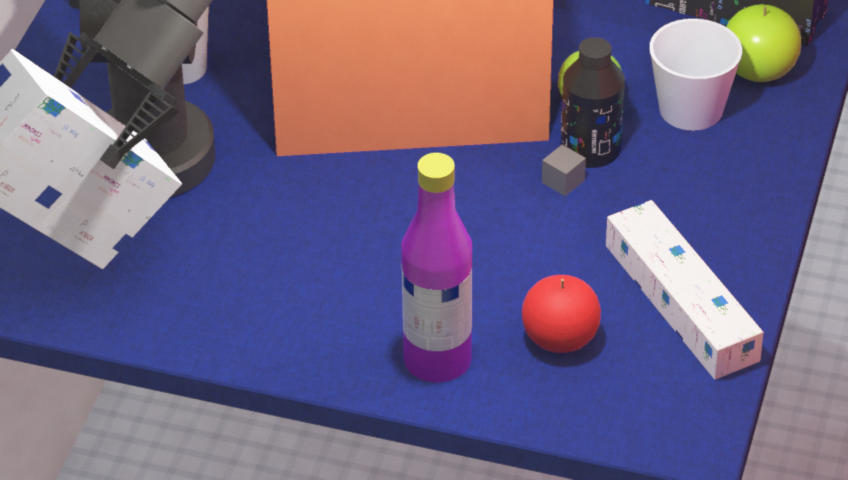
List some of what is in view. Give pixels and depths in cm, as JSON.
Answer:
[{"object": "box", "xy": [684, 289], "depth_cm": 243.3}]

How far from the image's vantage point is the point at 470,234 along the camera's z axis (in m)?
2.541

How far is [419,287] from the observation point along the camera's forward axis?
7.649ft

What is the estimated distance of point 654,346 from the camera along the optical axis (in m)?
2.437

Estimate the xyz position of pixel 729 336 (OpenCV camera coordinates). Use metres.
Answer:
(0.266, 0.084, 2.392)

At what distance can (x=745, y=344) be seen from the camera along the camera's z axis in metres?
2.395

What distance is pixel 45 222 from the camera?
2.112 metres

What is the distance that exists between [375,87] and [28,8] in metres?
0.591

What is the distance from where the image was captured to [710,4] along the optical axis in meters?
2.742

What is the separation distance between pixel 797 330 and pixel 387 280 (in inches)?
46.92

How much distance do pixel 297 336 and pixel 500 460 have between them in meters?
0.220

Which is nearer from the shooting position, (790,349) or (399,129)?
(399,129)

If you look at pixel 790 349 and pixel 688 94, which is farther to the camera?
pixel 790 349

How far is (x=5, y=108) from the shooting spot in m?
2.052

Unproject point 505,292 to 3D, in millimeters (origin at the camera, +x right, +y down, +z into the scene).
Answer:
(74, 47, 2487)

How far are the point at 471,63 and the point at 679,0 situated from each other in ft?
0.983

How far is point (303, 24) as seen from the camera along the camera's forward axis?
2.509 m

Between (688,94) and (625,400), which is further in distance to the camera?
(688,94)
